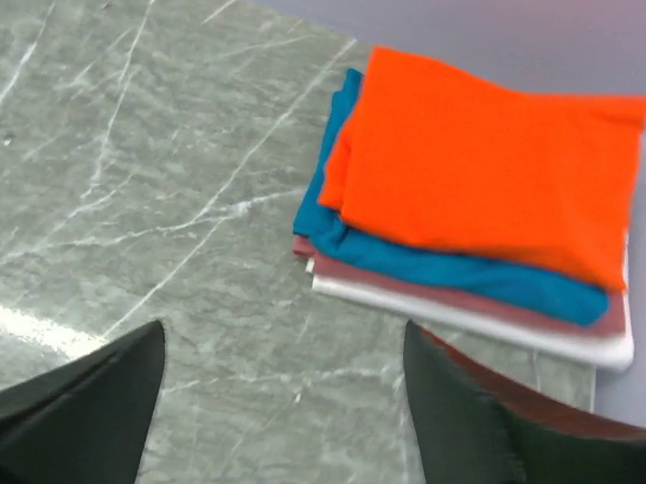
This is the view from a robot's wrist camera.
Find the distance between the cloth at (456, 163) and the camera.
38 centimeters.
How much length does the cloth at (456, 163) have?
26 centimeters.
